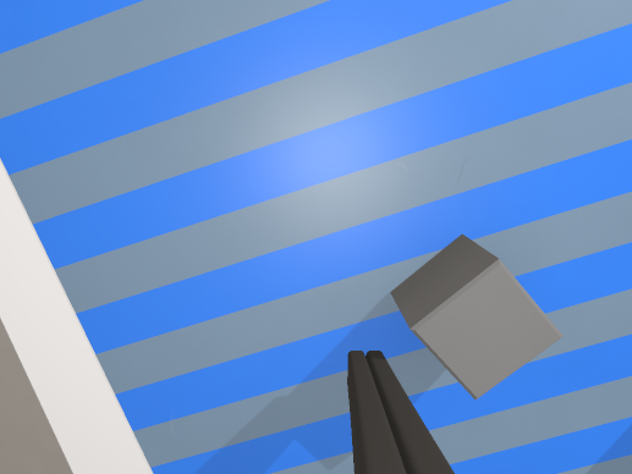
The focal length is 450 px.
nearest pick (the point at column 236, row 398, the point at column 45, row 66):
The point at column 45, row 66
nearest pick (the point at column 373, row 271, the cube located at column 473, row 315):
The cube located at column 473, row 315
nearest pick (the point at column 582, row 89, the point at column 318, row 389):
The point at column 582, row 89
